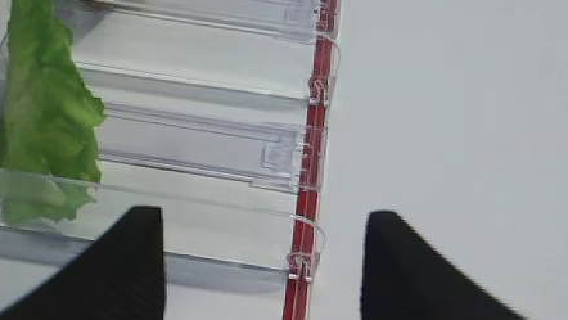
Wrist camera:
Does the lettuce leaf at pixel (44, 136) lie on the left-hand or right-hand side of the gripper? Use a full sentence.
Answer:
To reach the lettuce leaf at pixel (44, 136), the hand has to go left.
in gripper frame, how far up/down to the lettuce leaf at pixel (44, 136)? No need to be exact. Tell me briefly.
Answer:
Shift 4 centimetres down.
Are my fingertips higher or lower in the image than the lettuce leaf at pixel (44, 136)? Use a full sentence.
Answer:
In the image, the fingertips appear lower than the lettuce leaf at pixel (44, 136).
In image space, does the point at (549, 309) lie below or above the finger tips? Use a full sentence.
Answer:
The point at (549, 309) appears below the finger tips in the camera image.
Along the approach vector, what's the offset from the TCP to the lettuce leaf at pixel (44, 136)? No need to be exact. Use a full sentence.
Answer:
The forward offset of the lettuce leaf at pixel (44, 136) from the gripper's fingertips along the gripper's axis is 14 centimetres.
